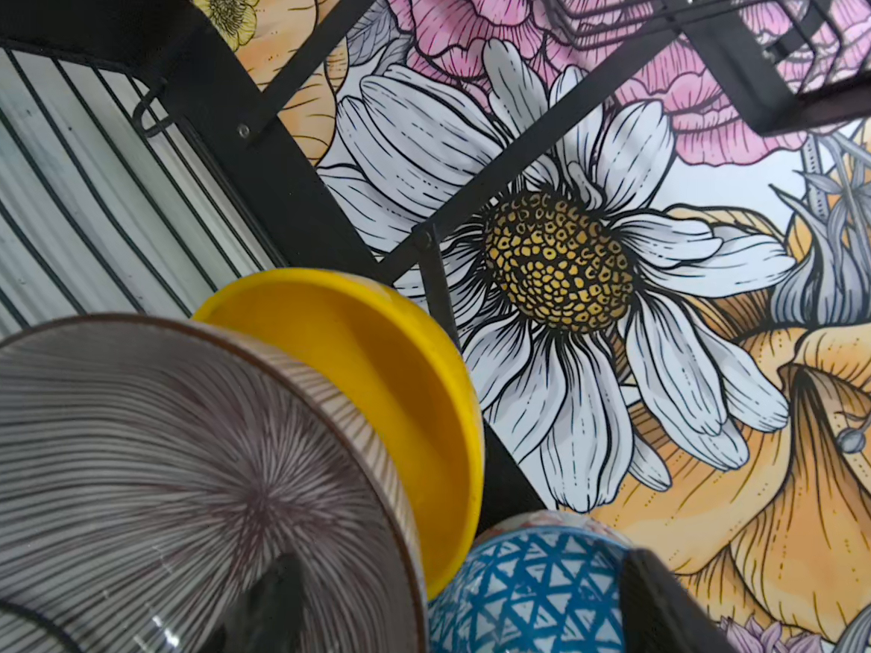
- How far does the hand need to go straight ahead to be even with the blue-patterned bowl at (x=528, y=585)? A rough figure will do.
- 2 inches
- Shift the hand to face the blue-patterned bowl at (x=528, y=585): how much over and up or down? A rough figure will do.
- right by 1 inch, then down by 3 inches
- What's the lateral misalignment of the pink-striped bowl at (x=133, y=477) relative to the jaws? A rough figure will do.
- left by 3 inches
